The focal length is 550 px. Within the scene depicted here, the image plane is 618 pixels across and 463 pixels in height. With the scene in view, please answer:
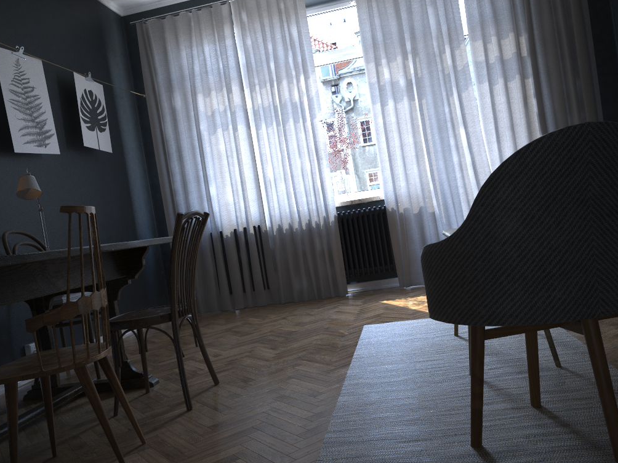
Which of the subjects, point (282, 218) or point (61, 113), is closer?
point (61, 113)

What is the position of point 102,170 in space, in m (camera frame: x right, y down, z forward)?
(-1.71, -0.51, 4.53)

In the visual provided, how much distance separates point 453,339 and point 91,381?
1728mm

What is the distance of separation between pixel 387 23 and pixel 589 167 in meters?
3.78

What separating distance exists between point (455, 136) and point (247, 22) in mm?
2108

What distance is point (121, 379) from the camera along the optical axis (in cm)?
274

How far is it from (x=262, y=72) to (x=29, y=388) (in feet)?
10.3

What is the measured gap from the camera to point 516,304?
4.35 feet

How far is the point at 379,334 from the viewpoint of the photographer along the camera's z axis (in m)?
3.06

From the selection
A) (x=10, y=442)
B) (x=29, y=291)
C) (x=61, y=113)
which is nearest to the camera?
(x=10, y=442)

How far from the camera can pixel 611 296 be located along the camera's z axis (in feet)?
4.25

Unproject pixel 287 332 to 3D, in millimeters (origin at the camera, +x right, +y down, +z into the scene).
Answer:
(-143, 663, 3551)

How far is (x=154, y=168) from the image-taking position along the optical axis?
531cm

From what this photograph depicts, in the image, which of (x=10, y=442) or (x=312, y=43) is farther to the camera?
(x=312, y=43)

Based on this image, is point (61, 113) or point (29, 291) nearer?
point (29, 291)

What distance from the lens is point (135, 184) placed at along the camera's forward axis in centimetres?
505

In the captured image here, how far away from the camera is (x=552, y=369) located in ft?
6.68

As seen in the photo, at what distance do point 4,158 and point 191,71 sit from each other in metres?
2.06

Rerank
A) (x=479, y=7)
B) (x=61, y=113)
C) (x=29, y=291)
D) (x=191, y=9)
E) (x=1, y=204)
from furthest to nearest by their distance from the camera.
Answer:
(x=191, y=9) → (x=479, y=7) → (x=61, y=113) → (x=1, y=204) → (x=29, y=291)

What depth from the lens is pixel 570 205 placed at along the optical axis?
1265 mm

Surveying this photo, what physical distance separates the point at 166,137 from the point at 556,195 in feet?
14.4

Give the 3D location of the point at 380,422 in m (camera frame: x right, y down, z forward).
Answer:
(0.23, 0.62, 1.77)

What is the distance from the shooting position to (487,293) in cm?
136
